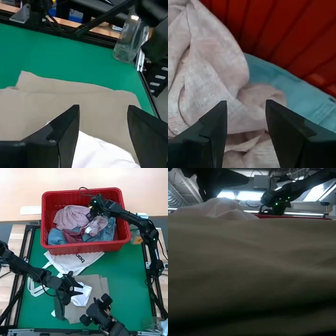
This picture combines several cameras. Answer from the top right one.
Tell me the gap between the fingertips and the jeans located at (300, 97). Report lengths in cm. approx. 15.5 cm
